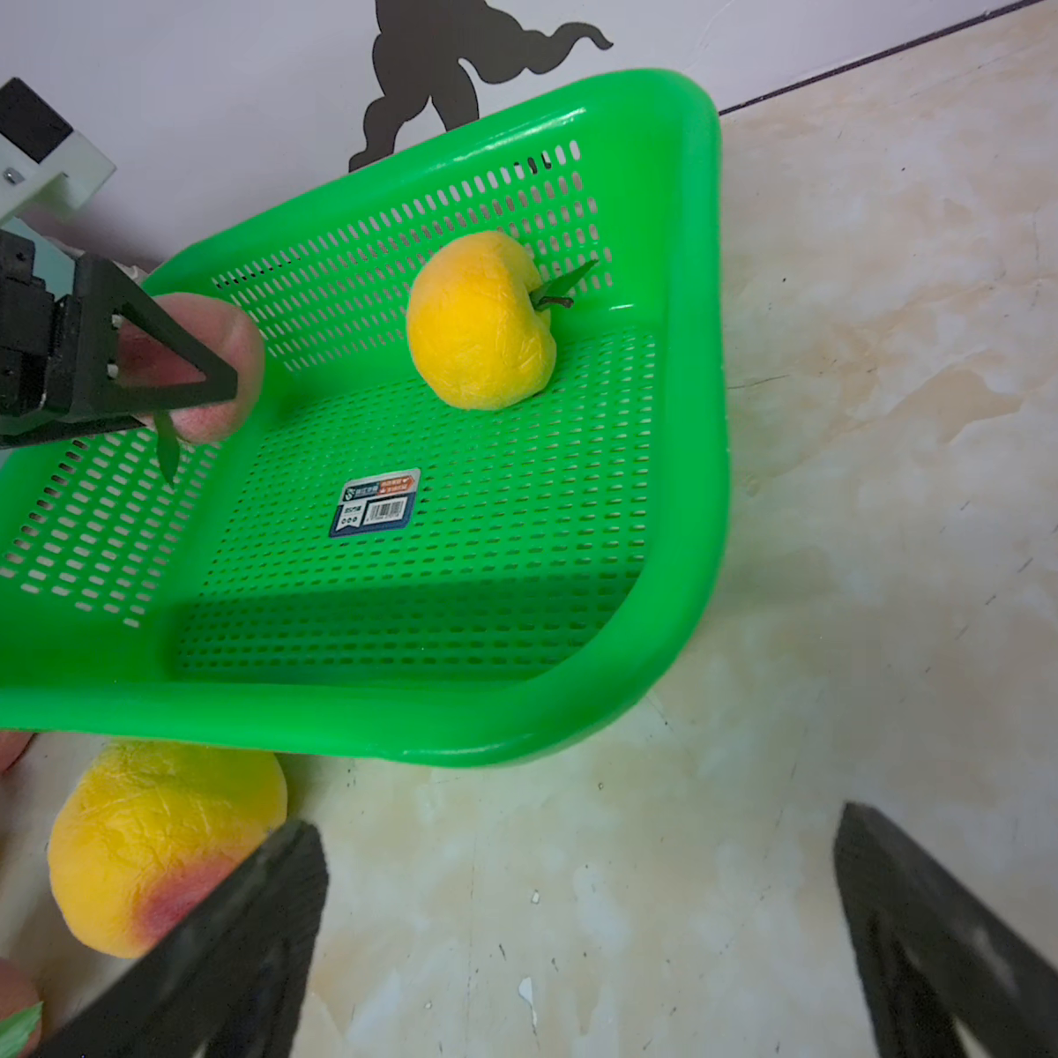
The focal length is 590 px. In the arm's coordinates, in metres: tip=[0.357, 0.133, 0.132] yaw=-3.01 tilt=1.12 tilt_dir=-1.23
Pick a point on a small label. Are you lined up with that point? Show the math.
Small label: pixel (377, 501)
Where the gripper would land, going straight down: (731, 907)
Gap right in the picture ≈ -0.167 m
Gap up in the picture ≈ 0.180 m
Picture right, in the arm's axes = (cos(yaw), sin(yaw)) = (cos(-3.01), sin(-3.01)) = (-0.991, -0.131)
Picture up, in the arm's axes = (-sin(yaw), cos(yaw)) = (0.131, -0.991)
Move = gap right × picture right + gap up × picture up = -0.167 × (-0.991, -0.131) + 0.180 × (0.131, -0.991) = (0.189, -0.157) m
Goal = tip + move = (0.357, 0.133) + (0.189, -0.157) = (0.546, -0.024) m
Distance to move = √(0.189² + (-0.157)²) = 0.246 m
Lined up (within 0.02 m)? 0.246 ≥ 0.02, so no
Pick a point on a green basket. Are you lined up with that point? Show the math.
Green basket: pixel (142, 607)
Where the gripper would land, going straight down: (731, 907)
Gap right in the picture ≈ -0.308 m
Gap up in the picture ≈ 0.138 m
Picture right, in the arm's axes = (cos(yaw), sin(yaw)) = (cos(-3.01), sin(-3.01)) = (-0.991, -0.131)
Picture up, in the arm's axes = (-sin(yaw), cos(yaw)) = (0.131, -0.991)
Move = gap right × picture right + gap up × picture up = -0.308 × (-0.991, -0.131) + 0.138 × (0.131, -0.991) = (0.323, -0.096) m
Goal = tip + move = (0.357, 0.133) + (0.323, -0.096) = (0.680, 0.037) m
Distance to move = √(0.323² + (-0.096)²) = 0.337 m
Lined up (within 0.02 m)? 0.337 ≥ 0.02, so no
